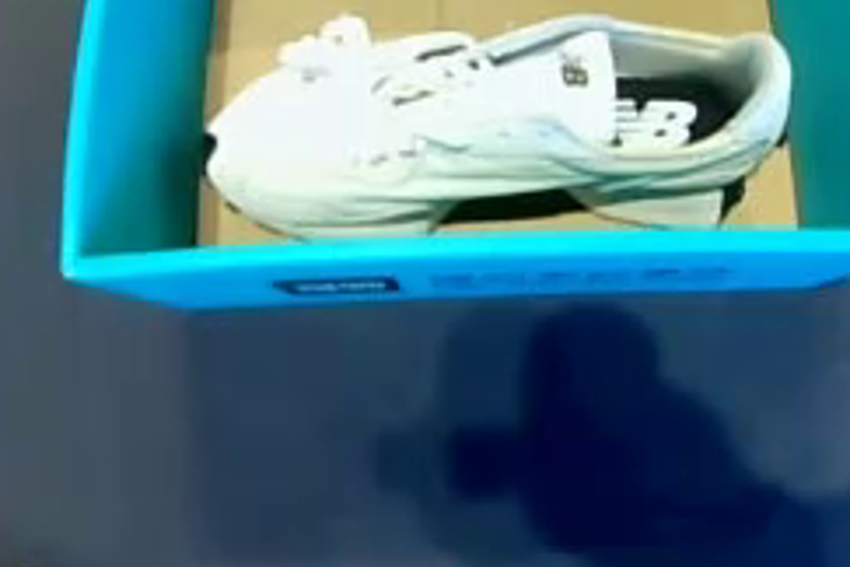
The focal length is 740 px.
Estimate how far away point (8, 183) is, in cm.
39.9
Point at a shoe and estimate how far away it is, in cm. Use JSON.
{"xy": [365, 138], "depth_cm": 31.9}
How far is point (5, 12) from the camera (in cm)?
40.3
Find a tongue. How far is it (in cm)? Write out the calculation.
Location: (568, 82)
Edges: (498, 89), (613, 89)
Size in the image = 613 - 498 = 115 px
Physical size ≈ 4.9 cm
Depth = focal length · physical size / size in the image = 740 · 4.9 / 115 = 31.5 cm
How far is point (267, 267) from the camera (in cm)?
27.4
